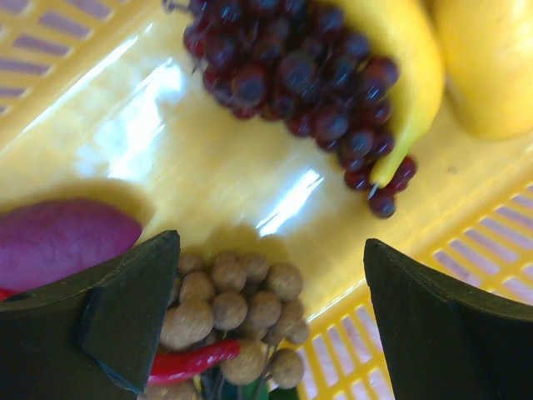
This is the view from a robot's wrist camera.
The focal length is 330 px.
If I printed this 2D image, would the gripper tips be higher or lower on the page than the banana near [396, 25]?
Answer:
lower
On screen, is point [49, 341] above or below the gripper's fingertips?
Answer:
below
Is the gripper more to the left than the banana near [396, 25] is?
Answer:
yes
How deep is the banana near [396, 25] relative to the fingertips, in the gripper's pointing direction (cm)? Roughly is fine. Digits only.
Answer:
10
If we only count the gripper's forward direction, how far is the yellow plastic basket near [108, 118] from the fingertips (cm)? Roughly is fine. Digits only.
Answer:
8
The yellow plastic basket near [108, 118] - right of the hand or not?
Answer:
no
